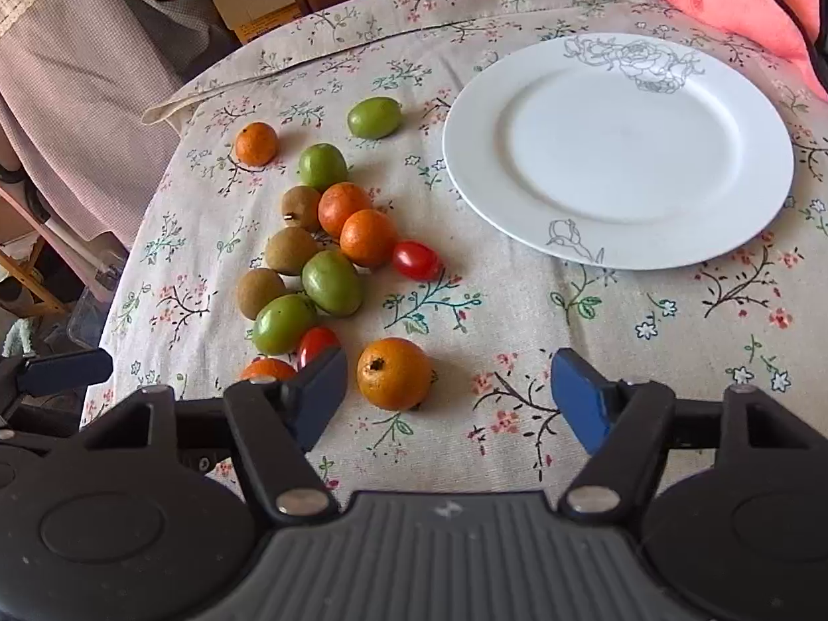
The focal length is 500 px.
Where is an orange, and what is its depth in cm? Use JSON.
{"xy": [393, 367], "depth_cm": 19.9}
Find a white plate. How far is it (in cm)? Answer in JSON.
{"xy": [632, 152], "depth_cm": 27.0}
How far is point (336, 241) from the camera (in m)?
0.287
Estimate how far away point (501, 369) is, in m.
0.212
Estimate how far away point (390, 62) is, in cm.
40.1
